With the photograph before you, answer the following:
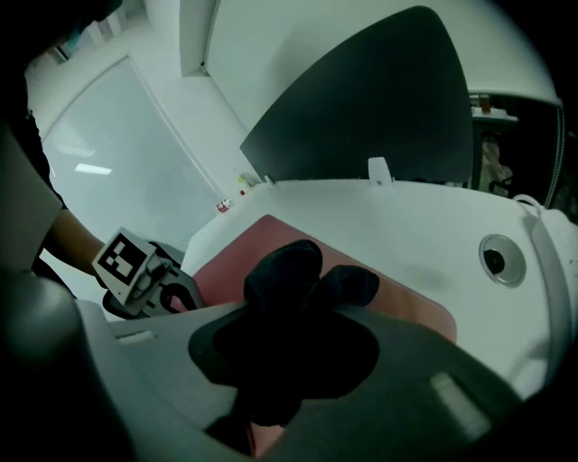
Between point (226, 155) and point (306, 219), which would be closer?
point (306, 219)

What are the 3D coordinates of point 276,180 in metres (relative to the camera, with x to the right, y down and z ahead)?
(-0.055, -0.219, 0.598)

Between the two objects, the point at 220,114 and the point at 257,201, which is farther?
the point at 220,114

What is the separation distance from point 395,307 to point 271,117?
1.488 ft

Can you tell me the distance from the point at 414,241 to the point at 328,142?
250 millimetres

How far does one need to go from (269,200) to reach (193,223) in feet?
2.100

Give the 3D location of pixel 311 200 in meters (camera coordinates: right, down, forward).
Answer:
(0.054, -0.067, 0.326)

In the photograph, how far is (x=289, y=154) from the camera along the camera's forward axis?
0.392 metres

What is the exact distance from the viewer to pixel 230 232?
1.469 ft

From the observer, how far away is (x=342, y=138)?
228 mm

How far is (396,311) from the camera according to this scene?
0.092 meters

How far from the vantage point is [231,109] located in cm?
66.6

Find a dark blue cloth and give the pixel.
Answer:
(302,280)

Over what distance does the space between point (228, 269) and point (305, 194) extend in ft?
0.886

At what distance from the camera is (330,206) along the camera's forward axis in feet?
0.886

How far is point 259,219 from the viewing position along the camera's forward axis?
1.295 feet

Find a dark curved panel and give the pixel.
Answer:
(379, 109)

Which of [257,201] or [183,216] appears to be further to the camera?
[183,216]

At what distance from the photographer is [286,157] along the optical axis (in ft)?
1.357
